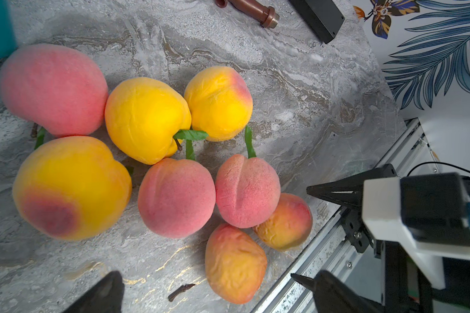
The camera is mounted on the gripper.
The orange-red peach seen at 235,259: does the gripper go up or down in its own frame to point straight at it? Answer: down
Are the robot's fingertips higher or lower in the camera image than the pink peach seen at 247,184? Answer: lower
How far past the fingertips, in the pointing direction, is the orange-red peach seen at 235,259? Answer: approx. 8.0cm
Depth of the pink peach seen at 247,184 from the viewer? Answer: approx. 20.1cm
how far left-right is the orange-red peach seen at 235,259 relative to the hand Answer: right 1.6cm
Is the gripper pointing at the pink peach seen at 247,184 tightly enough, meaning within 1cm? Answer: no
